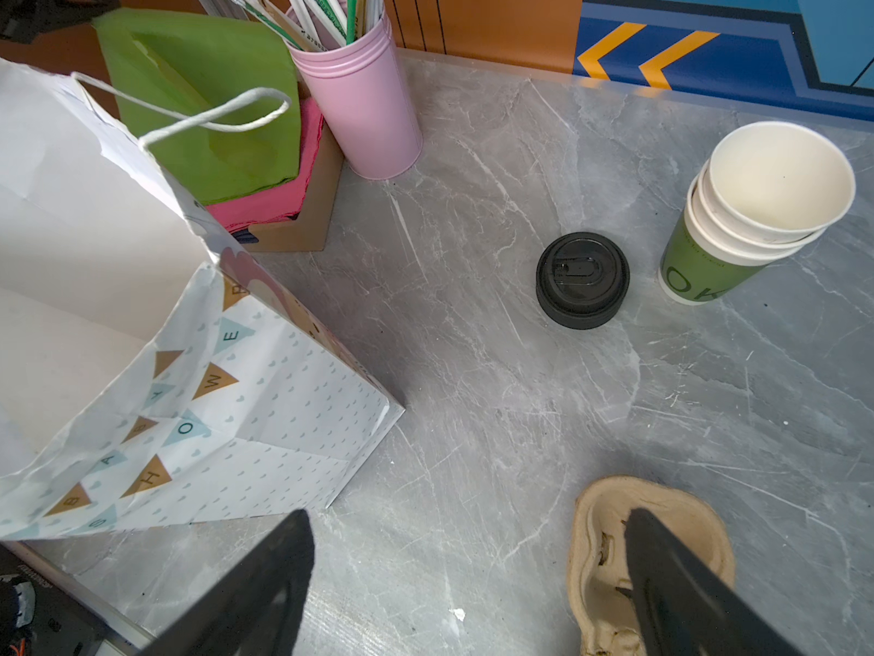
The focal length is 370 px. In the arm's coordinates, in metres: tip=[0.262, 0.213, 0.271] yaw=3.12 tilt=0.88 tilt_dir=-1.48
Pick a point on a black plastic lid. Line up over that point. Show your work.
Black plastic lid: pixel (584, 269)
Spot straight below the gripper: (504, 496)
Offset right in the image ~ 0.087 m
Offset up in the image ~ 0.186 m
Image right, in the arm's axes = (cos(yaw), sin(yaw)) = (cos(3.12), sin(3.12)) = (-1.000, 0.022)
Image up, in the arm's axes = (-sin(yaw), cos(yaw)) = (-0.022, -1.000)
Move = offset right * image right + offset up * image up = 0.087 * (-1.000, 0.022) + 0.186 * (-0.022, -1.000) = (-0.091, -0.184) m
New position = tip + move = (0.262, 0.213) + (-0.091, -0.184) = (0.171, 0.029) m
Length of the move = sqrt((-0.091)**2 + (-0.184)**2) = 0.205 m
Lined up already (within 0.02 m)? 0.205 >= 0.02, so no
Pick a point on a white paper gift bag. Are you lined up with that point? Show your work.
White paper gift bag: pixel (183, 394)
Spot straight below the gripper: (504, 496)
Offset right in the image ~ -0.118 m
Offset up in the image ~ 0.041 m
Image right, in the arm's axes = (cos(yaw), sin(yaw)) = (cos(3.12), sin(3.12)) = (-1.000, 0.022)
Image up, in the arm's axes = (-sin(yaw), cos(yaw)) = (-0.022, -1.000)
Move = offset right * image right + offset up * image up = -0.118 * (-1.000, 0.022) + 0.041 * (-0.022, -1.000) = (0.117, -0.044) m
New position = tip + move = (0.262, 0.213) + (0.117, -0.044) = (0.379, 0.169) m
Length of the move = sqrt(0.117**2 + (-0.044)**2) = 0.125 m
Lined up (within 0.02 m)? 0.125 >= 0.02, so no
